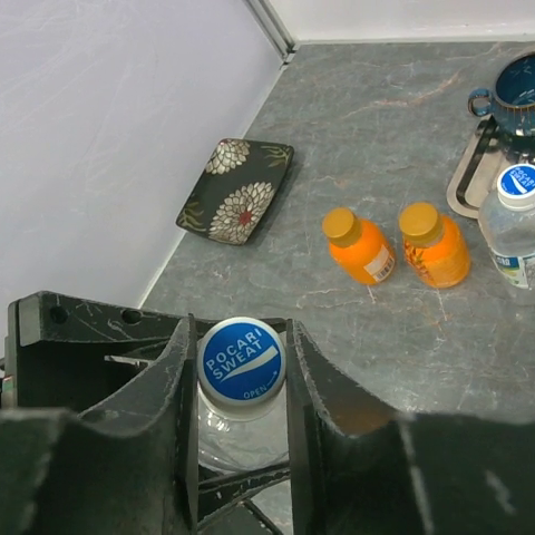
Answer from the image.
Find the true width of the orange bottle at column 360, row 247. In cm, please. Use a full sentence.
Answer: The true width of the orange bottle at column 360, row 247 is 6 cm.
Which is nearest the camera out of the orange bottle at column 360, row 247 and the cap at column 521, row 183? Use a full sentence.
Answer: Of the orange bottle at column 360, row 247 and the cap at column 521, row 183, the shallower in depth is the cap.
